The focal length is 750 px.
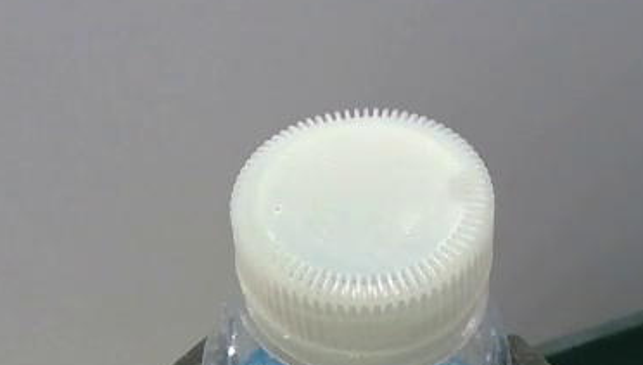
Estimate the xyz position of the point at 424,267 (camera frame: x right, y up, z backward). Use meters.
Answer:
(0.014, -0.011, -0.097)

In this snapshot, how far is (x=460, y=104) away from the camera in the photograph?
46.1cm

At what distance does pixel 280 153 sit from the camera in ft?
0.372

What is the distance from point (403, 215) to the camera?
0.103 meters

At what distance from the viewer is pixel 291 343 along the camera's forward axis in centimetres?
10.4

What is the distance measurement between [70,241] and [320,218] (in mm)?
423

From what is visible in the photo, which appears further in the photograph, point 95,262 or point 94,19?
point 95,262

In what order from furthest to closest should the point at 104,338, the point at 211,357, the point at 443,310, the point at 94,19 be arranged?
the point at 104,338, the point at 94,19, the point at 211,357, the point at 443,310

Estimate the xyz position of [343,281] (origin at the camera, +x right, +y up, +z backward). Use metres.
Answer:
(0.003, -0.013, -0.096)

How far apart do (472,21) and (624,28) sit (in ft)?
0.307

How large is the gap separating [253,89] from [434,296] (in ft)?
1.208

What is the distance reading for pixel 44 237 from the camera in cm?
49.3

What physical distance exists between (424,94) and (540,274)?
0.158m

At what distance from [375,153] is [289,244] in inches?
0.81

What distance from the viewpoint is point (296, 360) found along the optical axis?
0.347 ft

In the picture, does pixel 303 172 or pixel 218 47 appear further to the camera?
pixel 218 47

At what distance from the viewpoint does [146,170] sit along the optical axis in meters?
0.475

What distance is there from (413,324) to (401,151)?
0.088 ft

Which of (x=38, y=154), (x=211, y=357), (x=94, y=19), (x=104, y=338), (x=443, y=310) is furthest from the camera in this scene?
(x=104, y=338)

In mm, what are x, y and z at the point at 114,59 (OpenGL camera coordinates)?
(-115, 68, -447)

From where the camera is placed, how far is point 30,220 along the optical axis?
1.599 ft

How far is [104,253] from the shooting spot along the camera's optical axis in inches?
19.59

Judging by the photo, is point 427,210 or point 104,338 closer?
point 427,210
